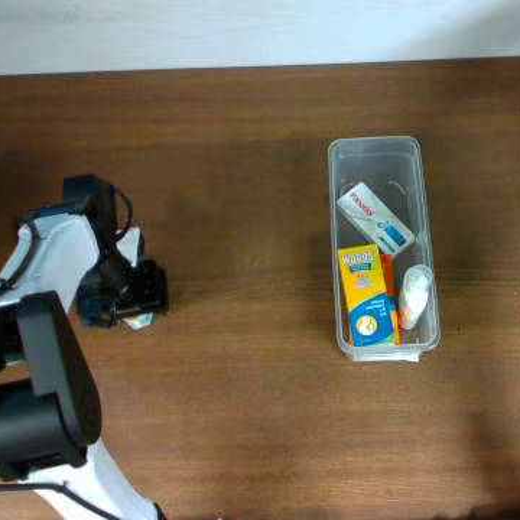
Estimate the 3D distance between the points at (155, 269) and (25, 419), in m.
0.383
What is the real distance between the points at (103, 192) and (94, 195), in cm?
2.7
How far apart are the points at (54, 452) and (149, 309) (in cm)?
35.7
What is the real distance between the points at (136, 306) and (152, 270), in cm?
5.3
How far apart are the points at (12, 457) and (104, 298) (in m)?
0.328
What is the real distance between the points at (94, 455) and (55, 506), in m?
0.065
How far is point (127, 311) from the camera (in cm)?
84.1
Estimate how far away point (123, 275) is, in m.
0.798
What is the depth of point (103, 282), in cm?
77.3
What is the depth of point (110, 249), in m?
0.734
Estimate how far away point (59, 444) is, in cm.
50.0
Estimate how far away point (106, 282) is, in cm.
77.5
